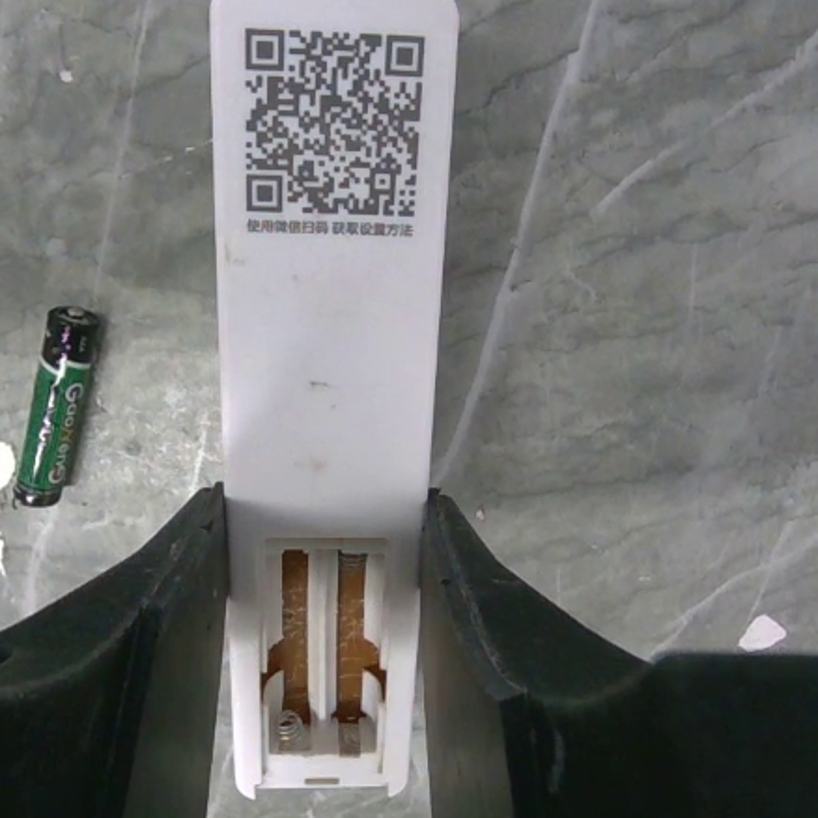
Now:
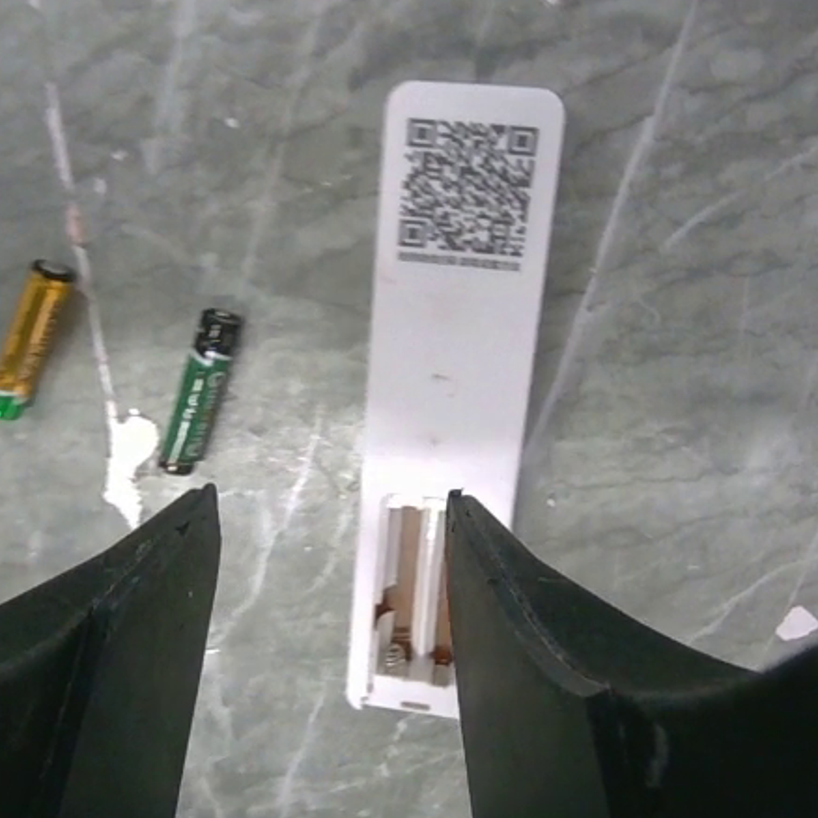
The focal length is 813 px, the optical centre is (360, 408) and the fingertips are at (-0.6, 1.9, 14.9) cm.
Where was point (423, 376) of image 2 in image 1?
[294, 383]
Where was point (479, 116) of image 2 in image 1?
[342, 23]
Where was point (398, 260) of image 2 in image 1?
[248, 231]
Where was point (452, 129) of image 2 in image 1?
[307, 43]
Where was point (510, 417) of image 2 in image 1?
[413, 426]
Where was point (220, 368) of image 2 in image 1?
[76, 378]
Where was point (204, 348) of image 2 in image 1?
[55, 355]
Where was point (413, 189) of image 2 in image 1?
[260, 131]
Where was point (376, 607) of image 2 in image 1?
[260, 676]
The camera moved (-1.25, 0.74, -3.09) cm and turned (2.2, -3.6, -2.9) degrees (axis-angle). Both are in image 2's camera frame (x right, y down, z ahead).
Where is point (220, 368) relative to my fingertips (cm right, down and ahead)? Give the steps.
In image 1: (76, 378)
Lens distortion: small
Without the rotation = (76, 378) rotated by (-2.2, 3.6, 2.9) degrees = (133, 397)
Shift in x = 133 − 220 = -87 px
Pixels from centre = 133 − 360 = -227 px
Depth = (focal length × move right − pixels from centre × move ahead) / shift = (813 × (-1.25) − (-227) × (-3.09)) / (-87) = (-1016.25 − 701.43) / (-87) = -1717.68 / (-87) = 19.7 cm
Right of the camera = (x − centre x) × depth / focal length = (220 − 360) × 19.7 / 813 = -3.4 cm
Down from the camera = (y − centre y) × depth / focal length = (368 − 408) × 19.7 / 813 = -1.0 cm
From the fingertips = (right, down, depth) − fingertips = (-3.4, -1.0, 19.7) − (-0.6, 1.9, 14.9) = (-2.8, -2.9, 4.8) cm
Would closing now pinch that exact spot? no
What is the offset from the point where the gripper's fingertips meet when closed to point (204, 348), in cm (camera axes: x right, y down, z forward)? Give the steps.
In image 1: (55, 355)
Lens distortion: small
Without the rotation = (55, 355) rotated by (-2.2, 3.6, 2.9) degrees = (115, 373)
Shift in x = 115 − 204 = -89 px
Pixels from centre = 115 − 360 = -245 px
Depth = (focal length × move right − pixels from centre × move ahead) / shift = (813 × (-1.25) − (-245) × (-3.09)) / (-89) = (-1016.25 − 757.05) / (-89) = -1773.3 / (-89) = 19.9 cm
Right of the camera = (x − centre x) × depth / focal length = (204 − 360) × 19.9 / 813 = -3.8 cm
Down from the camera = (y − centre y) × depth / focal length = (348 − 408) × 19.9 / 813 = -1.5 cm
From the fingertips = (right, down, depth) − fingertips = (-3.8, -1.5, 19.9) − (-0.6, 1.9, 14.9) = (-3.2, -3.4, 5.0) cm
Would closing now pinch that exact spot? no
